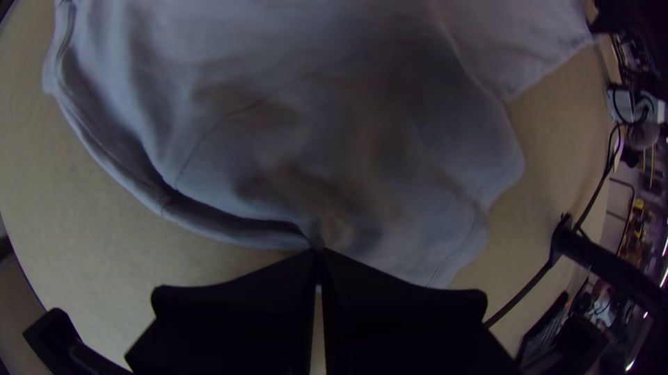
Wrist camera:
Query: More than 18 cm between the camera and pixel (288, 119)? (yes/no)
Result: no
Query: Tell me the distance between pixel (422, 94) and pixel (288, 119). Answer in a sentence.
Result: The actual distance between pixel (422, 94) and pixel (288, 119) is close to 6.8 cm.
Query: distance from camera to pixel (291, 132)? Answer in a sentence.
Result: Pixel (291, 132) appears at a camera distance of 10.5 cm.
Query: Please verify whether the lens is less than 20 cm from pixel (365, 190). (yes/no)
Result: yes
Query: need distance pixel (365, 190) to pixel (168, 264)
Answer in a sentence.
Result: In the real scene, pixel (365, 190) and pixel (168, 264) are separated by 12.0 cm, point to point.
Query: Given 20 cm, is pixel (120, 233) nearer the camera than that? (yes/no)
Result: yes
